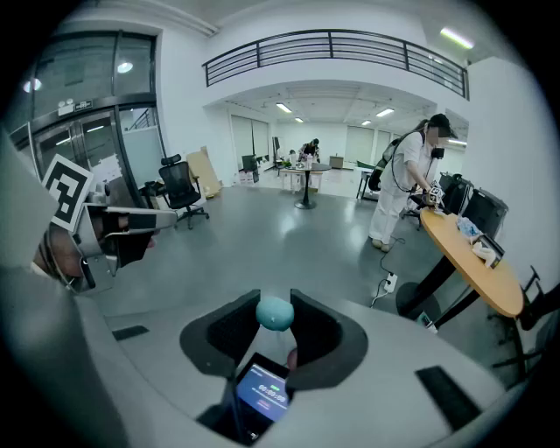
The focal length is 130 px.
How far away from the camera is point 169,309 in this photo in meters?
0.829

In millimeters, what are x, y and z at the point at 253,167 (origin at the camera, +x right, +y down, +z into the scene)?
(-927, -1966, 4319)

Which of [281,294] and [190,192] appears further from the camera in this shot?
[190,192]

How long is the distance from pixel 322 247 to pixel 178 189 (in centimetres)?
235.8

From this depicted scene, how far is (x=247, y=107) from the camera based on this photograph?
11.898 feet

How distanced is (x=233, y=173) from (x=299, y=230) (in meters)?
3.320

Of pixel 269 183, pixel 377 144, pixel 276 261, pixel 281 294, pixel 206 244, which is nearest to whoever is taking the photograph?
pixel 281 294

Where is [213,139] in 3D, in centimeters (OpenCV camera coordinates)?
(-178.8, -226.5, 295.5)

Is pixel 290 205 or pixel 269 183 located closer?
pixel 290 205

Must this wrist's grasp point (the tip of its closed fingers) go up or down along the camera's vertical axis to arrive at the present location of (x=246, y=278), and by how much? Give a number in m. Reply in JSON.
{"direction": "down", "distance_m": 0.454}

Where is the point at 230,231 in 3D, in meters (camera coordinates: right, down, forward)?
(-0.701, 0.100, 1.802)

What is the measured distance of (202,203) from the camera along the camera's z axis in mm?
2664

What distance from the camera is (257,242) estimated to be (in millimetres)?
1586

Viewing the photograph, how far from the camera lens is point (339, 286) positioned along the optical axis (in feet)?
3.487

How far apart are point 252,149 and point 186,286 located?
5491 mm

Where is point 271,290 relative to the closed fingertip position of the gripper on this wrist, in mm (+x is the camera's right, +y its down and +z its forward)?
(-66, 512, 961)

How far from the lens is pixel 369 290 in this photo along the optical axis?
993 mm

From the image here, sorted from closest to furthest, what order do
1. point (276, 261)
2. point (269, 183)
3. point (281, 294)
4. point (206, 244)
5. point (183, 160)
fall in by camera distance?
point (281, 294)
point (276, 261)
point (206, 244)
point (183, 160)
point (269, 183)

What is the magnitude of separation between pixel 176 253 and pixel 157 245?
0.511 meters

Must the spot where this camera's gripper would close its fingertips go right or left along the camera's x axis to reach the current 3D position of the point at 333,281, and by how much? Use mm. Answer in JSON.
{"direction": "right", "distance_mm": 498}

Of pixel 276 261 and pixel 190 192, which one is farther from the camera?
pixel 190 192

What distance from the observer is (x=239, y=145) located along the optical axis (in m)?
4.293

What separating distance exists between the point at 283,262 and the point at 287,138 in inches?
267.38

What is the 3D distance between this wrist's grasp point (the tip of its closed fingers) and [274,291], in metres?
1.085

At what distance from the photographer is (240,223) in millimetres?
1964

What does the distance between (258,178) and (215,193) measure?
2.081 metres

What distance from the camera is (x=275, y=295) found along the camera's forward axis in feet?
3.365
